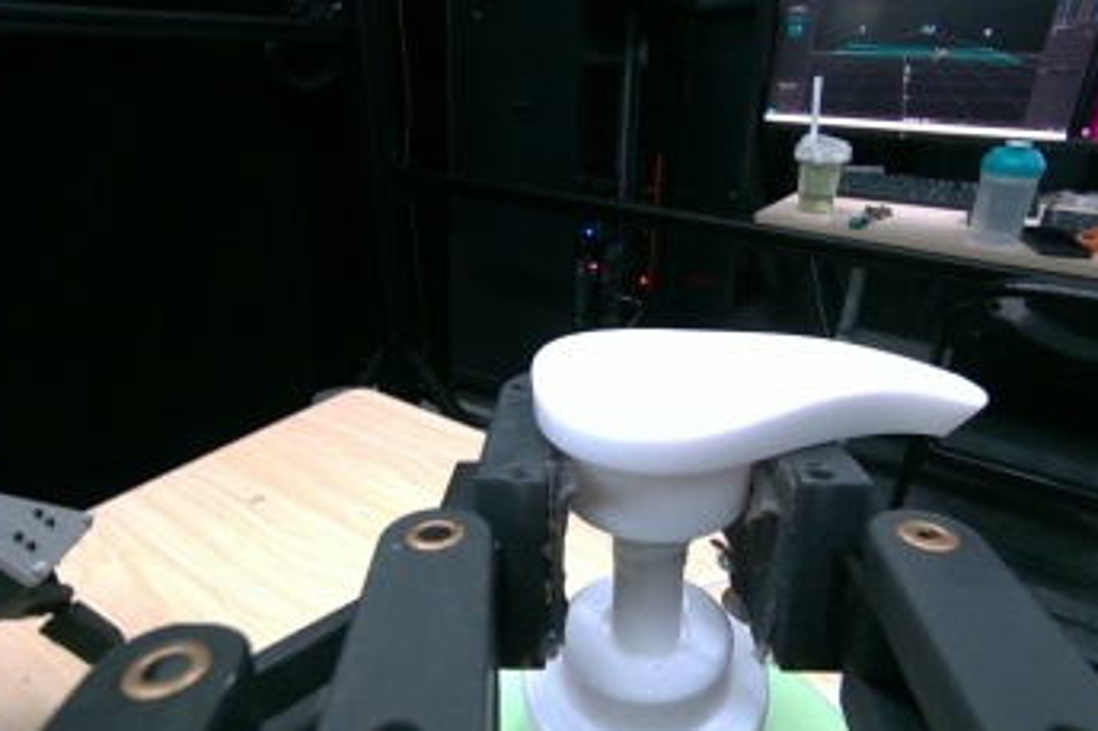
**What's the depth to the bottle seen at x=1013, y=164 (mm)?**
1072 millimetres.

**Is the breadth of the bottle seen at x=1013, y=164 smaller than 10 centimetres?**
Yep.

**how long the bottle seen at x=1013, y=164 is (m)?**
0.16 metres.

